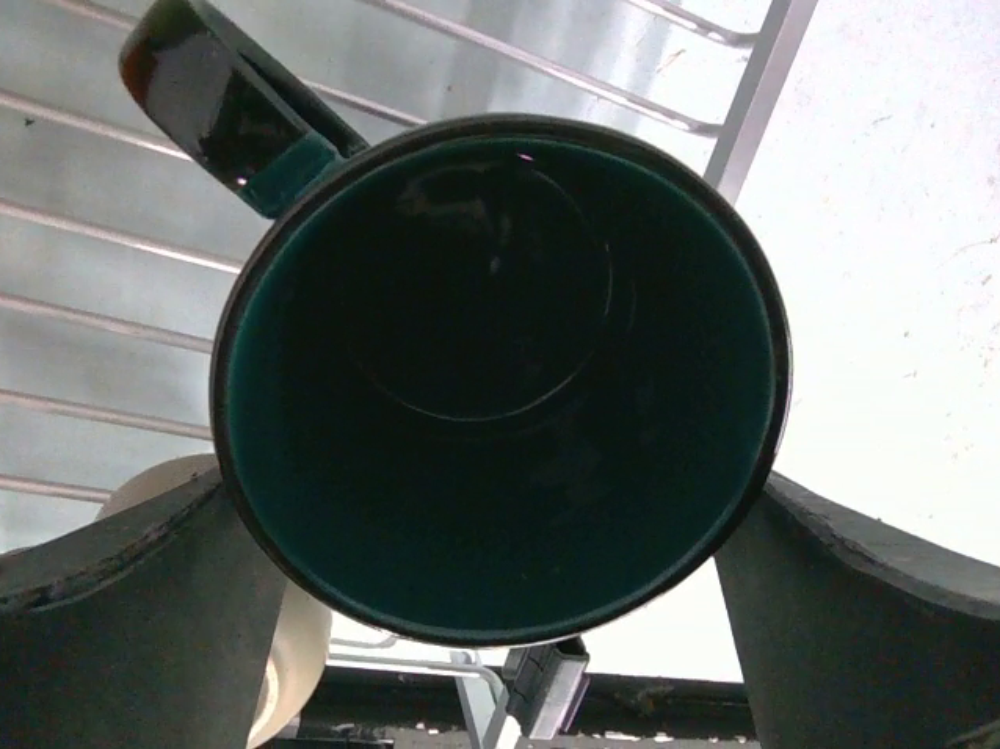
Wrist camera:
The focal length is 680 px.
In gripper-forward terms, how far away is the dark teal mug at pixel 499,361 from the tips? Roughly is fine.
0.02 meters.
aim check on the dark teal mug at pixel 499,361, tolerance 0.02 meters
Yes.
